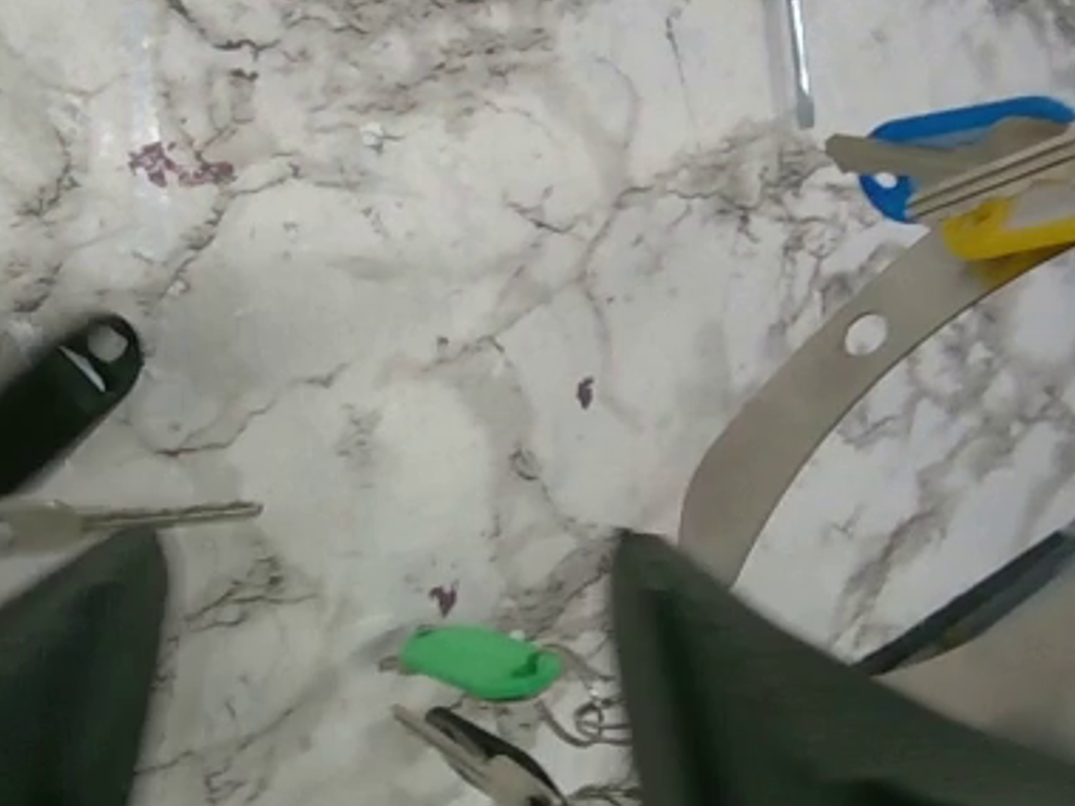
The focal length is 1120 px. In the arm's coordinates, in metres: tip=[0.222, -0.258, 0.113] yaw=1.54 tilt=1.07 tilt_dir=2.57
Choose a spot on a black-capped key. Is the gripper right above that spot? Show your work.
Black-capped key: pixel (35, 418)
Going straight down, the gripper lands at: (54, 501)
Gap right in the picture: about -0.009 m
Gap up in the picture: about 0.017 m
Picture right, in the arm's axes = (cos(yaw), sin(yaw)) = (cos(1.54), sin(1.54)) = (0.031, 1.000)
Picture up, in the arm's axes = (-sin(yaw), cos(yaw)) = (-1.000, 0.031)
Move = gap right * picture right + gap up * picture up = -0.009 * (0.031, 1.000) + 0.017 * (-1.000, 0.031) = (-0.017, -0.008) m
New position = tip + move = (0.222, -0.258) + (-0.017, -0.008) = (0.205, -0.266) m
Distance to move = sqrt((-0.017)^2 + (-0.008)^2) = 0.019 m
Lined up (within 0.02 m)? 0.019 < 0.02, so yes
